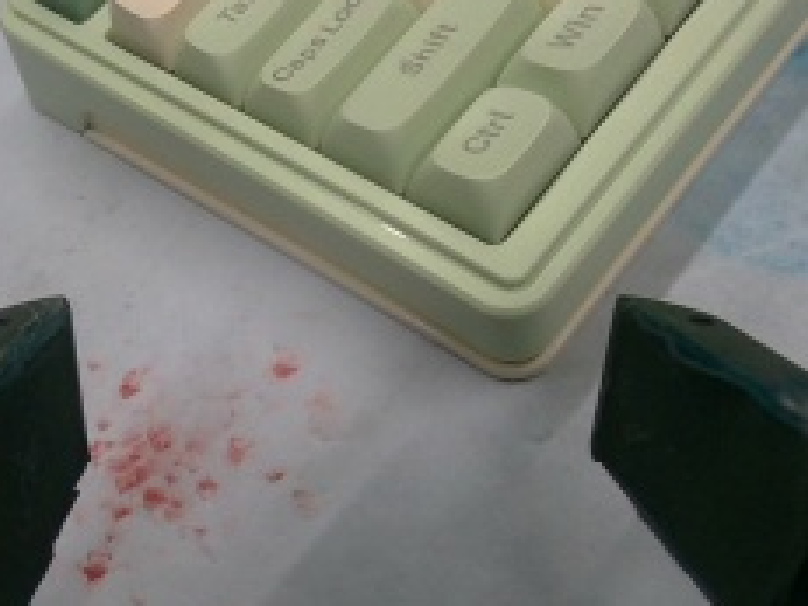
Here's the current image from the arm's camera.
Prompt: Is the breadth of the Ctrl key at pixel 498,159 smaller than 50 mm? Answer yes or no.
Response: yes

